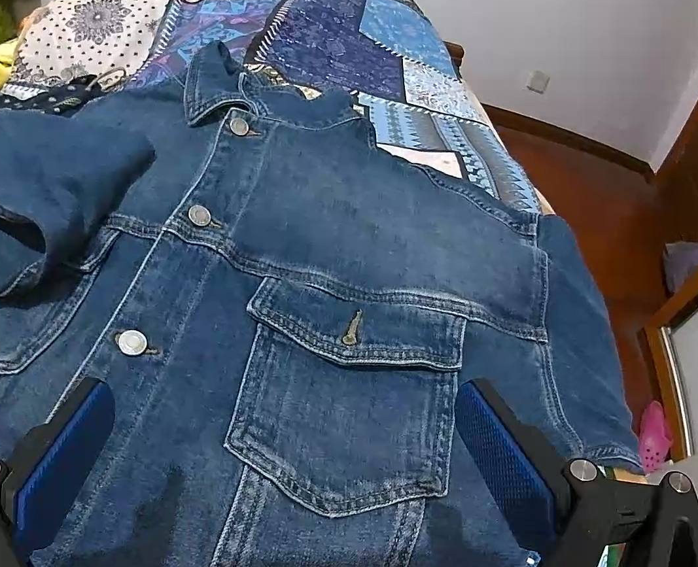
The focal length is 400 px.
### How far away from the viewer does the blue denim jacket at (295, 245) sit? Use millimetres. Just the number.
269

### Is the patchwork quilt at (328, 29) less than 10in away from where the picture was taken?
no

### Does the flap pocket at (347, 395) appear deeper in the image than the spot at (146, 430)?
yes

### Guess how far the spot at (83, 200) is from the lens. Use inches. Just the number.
8.9

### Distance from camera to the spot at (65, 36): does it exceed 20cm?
yes

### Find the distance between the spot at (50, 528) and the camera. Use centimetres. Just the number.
5.5

